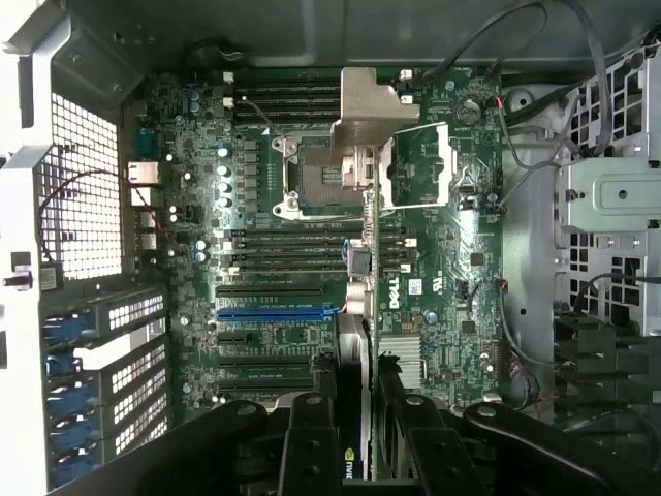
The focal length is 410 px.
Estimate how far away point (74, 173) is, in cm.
25.1
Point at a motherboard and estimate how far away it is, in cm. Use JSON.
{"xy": [266, 257], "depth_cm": 34.5}
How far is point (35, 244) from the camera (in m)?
0.20
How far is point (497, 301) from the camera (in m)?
0.35
